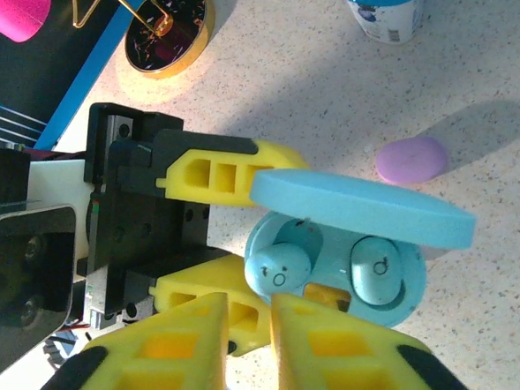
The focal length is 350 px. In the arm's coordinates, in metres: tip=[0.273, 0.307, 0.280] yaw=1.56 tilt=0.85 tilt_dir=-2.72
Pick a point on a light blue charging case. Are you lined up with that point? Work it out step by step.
Light blue charging case: pixel (349, 271)
Going straight down, the gripper lands at: (372, 292)
Gap right in the image ~ 0.022 m (measured parallel to the ground, though from here the point appears left of the landing spot)
Gap up in the image ~ 0.010 m
Image right, in the arm's axes = (cos(yaw), sin(yaw)) = (cos(1.56), sin(1.56)) = (0.011, 1.000)
Image up, in the arm's axes = (-sin(yaw), cos(yaw)) = (-1.000, 0.011)
Move = gap right * image right + gap up * image up = 0.022 * (0.011, 1.000) + 0.010 * (-1.000, 0.011) = (-0.010, 0.022) m
Goal = tip + move = (0.273, 0.307) + (-0.010, 0.022) = (0.263, 0.329) m
Length of the move = sqrt((-0.010)**2 + 0.022**2) = 0.024 m
Lined up (within 0.02 m)? 0.024 >= 0.02, so no
